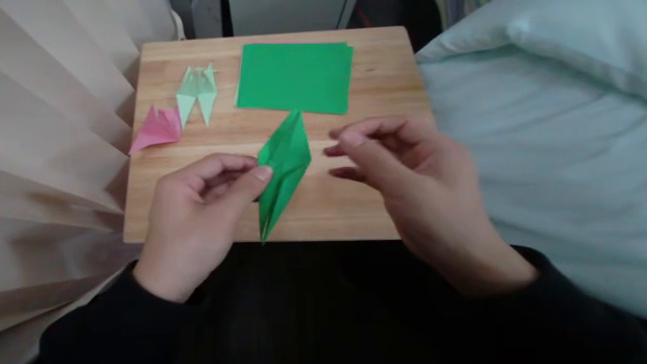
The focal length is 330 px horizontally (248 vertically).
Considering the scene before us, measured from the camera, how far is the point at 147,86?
0.43 metres

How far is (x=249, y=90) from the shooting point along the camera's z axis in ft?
1.48

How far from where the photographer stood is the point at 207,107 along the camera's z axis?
43.1 cm

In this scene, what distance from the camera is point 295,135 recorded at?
22.7 centimetres

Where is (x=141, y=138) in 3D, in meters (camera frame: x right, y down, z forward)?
(-0.235, -0.076, 0.390)

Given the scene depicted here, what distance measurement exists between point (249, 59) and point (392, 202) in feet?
1.27

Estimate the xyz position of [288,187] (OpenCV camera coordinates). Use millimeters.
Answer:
(-25, 5, 239)

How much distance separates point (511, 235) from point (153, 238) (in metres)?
0.38

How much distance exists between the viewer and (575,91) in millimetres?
422

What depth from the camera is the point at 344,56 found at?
48.5 centimetres

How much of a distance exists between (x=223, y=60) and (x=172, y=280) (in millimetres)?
441

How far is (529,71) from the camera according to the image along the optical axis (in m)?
0.45

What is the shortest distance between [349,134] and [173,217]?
132 millimetres

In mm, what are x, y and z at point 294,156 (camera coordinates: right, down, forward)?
(-20, -24, 232)

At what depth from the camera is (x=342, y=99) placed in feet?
1.53

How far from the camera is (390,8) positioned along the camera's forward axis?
117.2cm

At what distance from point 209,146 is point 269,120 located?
0.09 m

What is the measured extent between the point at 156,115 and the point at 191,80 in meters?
0.10
